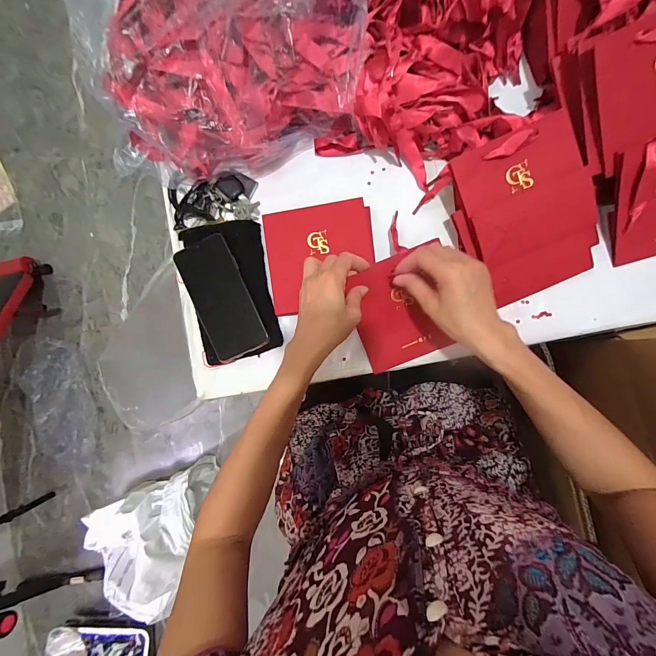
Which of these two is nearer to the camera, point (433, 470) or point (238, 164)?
point (433, 470)

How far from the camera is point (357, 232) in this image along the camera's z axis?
0.436m

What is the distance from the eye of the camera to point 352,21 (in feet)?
1.288

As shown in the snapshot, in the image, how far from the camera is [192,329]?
47.1 cm

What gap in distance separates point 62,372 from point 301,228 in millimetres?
1414

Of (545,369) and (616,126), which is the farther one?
(616,126)

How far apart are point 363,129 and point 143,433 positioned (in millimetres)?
1409

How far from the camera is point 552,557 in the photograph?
0.654ft

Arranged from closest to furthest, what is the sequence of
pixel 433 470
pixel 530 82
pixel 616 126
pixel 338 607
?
pixel 338 607 < pixel 433 470 < pixel 616 126 < pixel 530 82

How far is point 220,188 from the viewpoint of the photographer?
0.470 metres

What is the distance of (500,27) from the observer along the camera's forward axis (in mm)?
413

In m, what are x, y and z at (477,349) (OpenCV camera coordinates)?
(0.154, 0.022, 0.333)

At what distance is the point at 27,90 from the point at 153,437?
4.914 feet

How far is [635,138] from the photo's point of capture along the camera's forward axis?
369 mm

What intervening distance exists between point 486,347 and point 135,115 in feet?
1.668

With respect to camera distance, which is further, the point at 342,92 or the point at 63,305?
the point at 63,305

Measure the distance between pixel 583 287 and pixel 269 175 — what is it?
45.9cm

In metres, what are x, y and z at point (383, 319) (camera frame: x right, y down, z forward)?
(0.074, -0.012, 0.430)

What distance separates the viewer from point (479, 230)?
0.400 meters

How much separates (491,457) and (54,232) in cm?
177.1

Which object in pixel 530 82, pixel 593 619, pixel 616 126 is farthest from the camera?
pixel 530 82

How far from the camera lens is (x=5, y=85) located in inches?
51.05

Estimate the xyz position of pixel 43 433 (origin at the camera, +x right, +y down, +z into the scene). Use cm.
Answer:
(-117.0, 43.5, 133.0)
